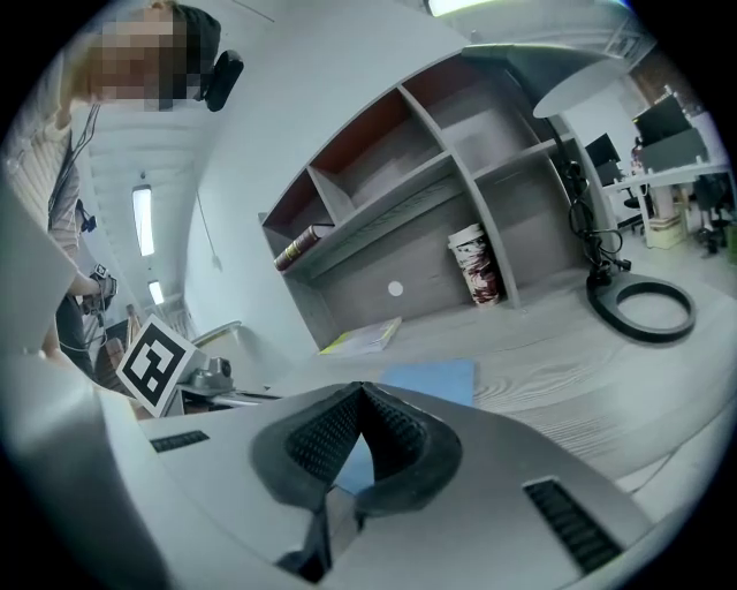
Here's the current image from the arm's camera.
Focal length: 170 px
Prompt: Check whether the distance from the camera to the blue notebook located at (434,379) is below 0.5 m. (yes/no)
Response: Yes.

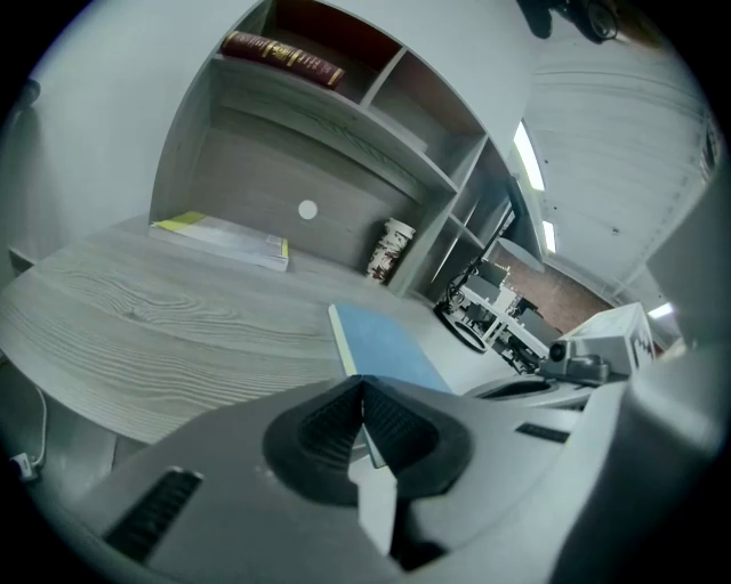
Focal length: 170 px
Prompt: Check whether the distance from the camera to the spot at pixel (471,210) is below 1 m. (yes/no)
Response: Yes.

